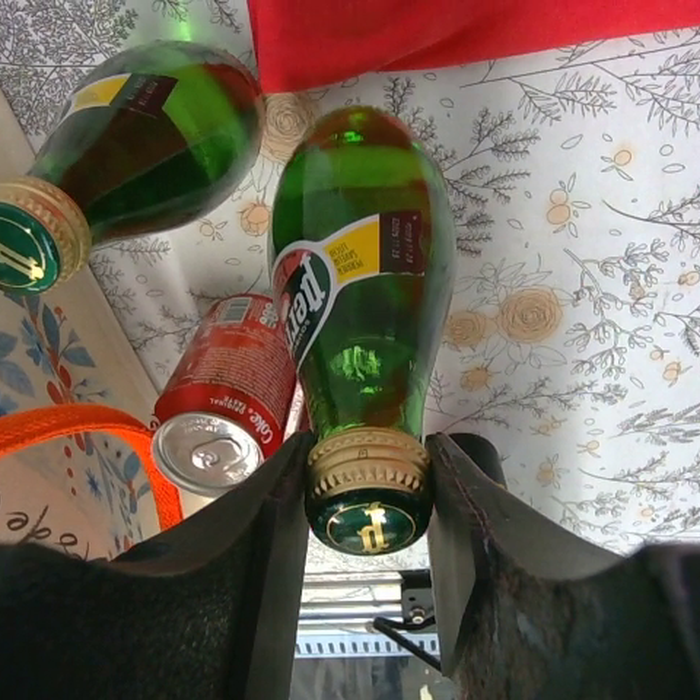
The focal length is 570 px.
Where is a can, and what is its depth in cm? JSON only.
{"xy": [225, 401], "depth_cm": 26.5}
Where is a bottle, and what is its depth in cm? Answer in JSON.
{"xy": [363, 244], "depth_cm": 16.3}
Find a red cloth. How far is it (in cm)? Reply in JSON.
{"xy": [312, 43], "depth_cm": 26.3}
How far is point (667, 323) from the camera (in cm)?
35.6
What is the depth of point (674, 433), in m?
0.404
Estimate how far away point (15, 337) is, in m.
0.280
